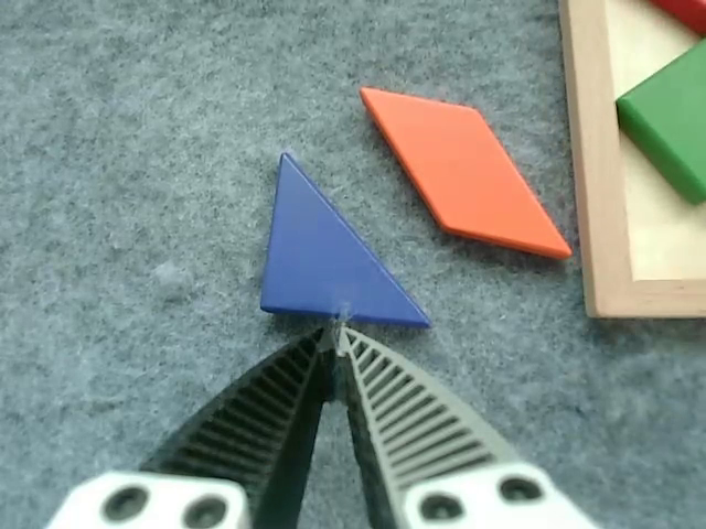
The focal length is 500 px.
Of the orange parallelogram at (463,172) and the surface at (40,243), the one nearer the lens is the orange parallelogram at (463,172).
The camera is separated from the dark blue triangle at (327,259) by 13.4cm.
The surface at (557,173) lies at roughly 14.0cm from the camera.
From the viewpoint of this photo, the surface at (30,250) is 15.5cm away.
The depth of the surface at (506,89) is 14.6cm.
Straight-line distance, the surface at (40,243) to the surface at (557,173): 15.6cm.
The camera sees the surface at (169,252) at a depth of 14.9cm.
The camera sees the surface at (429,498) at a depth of 7.1cm.
